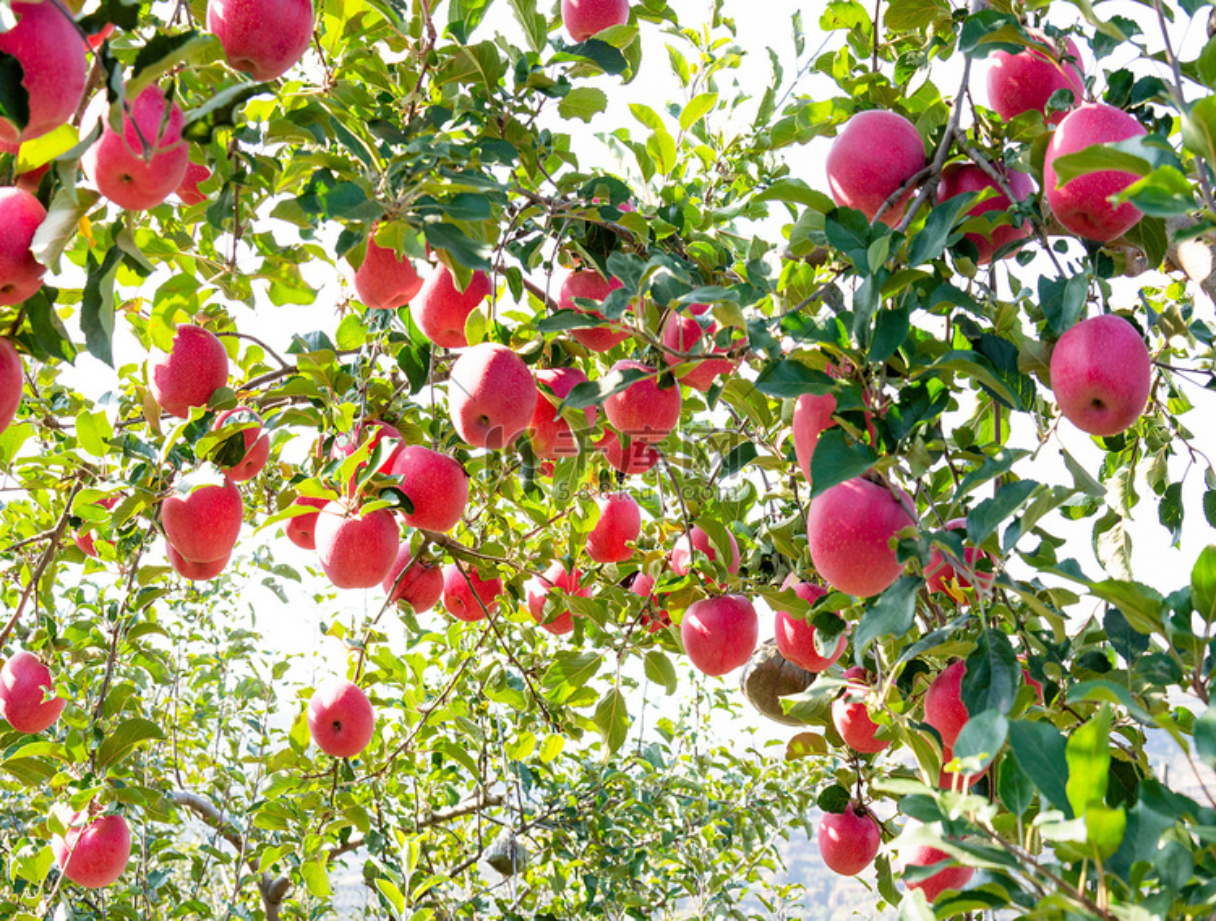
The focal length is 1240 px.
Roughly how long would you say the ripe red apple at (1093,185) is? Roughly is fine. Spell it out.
three inches

